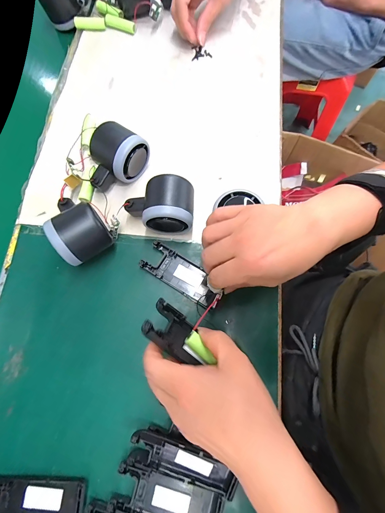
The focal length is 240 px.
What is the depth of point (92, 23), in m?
0.396
